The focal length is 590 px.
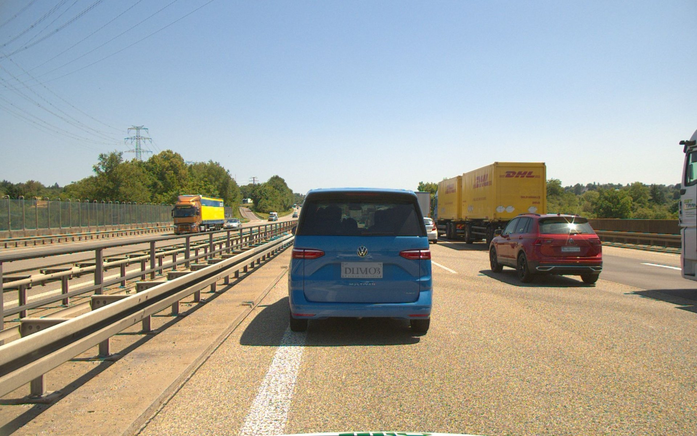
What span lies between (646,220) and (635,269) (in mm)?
15766

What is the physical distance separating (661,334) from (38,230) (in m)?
49.1

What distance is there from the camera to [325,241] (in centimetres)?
718

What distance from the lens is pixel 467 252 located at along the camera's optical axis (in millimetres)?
25939

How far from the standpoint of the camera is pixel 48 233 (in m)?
48.7

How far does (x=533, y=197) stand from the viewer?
28.4 meters

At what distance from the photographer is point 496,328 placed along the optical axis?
8109 millimetres

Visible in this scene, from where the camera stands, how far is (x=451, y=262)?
65.7 feet

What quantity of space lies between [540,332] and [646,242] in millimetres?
27345

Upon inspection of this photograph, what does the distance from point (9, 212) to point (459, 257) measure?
1412 inches

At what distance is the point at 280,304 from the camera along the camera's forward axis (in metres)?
10.5

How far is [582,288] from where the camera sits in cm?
1295

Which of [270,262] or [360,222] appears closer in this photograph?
[360,222]

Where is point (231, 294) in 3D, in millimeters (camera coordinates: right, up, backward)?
(-2294, -1435, -10991)

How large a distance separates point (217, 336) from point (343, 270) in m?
1.73

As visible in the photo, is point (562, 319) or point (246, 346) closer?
point (246, 346)

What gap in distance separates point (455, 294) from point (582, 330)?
390 centimetres

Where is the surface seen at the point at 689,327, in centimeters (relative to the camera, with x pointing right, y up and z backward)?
(480, -154, -840)

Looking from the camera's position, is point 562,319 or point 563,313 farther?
point 563,313

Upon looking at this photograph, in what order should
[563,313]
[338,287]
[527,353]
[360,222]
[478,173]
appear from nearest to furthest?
[527,353] < [338,287] < [360,222] < [563,313] < [478,173]

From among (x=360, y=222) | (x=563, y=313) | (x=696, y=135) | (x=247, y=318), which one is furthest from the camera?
(x=696, y=135)

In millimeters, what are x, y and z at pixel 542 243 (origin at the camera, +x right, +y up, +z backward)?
(4383, -640, -13650)

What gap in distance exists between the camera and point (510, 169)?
28396 mm
